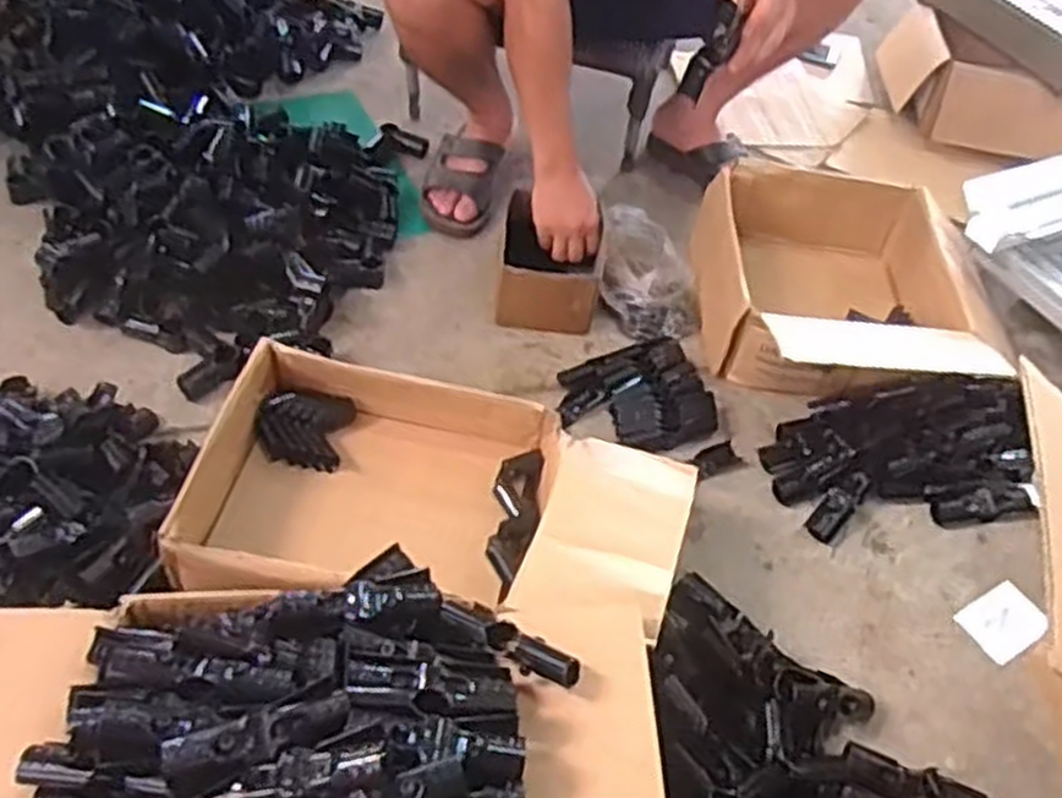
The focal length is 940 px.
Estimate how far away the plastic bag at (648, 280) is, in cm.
135.2
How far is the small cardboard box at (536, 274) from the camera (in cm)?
127.5
